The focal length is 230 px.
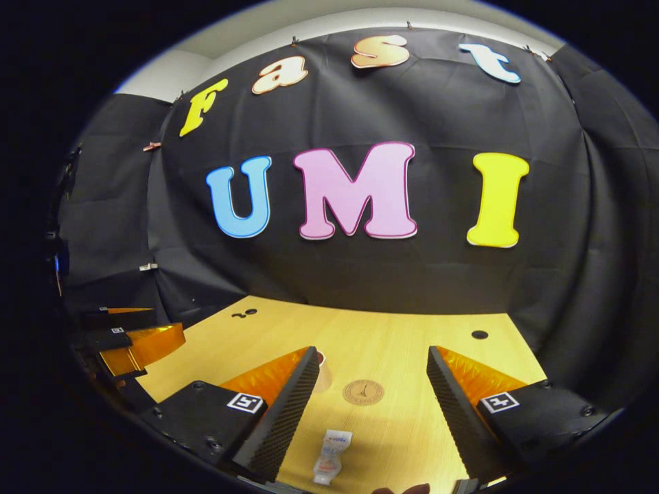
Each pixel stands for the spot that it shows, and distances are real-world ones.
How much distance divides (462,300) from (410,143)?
0.561m

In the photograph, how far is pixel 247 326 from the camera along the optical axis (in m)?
0.695

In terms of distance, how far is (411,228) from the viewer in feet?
1.911

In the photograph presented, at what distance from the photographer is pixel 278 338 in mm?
611

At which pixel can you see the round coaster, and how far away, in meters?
[363, 392], 0.351 meters

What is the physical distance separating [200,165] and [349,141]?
1.950ft

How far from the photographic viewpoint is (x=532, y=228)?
424 mm

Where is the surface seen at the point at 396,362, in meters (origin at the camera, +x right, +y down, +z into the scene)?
(0.144, 0.307, 0.432)

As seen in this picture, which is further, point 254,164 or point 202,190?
point 202,190

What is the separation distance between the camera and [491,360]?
0.333 meters

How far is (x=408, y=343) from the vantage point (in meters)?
0.501

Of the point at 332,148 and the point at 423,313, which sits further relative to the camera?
the point at 423,313

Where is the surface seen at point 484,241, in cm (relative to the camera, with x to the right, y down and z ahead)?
(42.9, -2.2, 50.5)

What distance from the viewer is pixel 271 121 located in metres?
0.598

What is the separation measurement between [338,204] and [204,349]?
26.08 inches

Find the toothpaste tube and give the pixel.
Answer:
(331, 447)

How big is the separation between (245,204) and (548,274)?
1041mm

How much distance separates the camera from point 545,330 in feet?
1.363
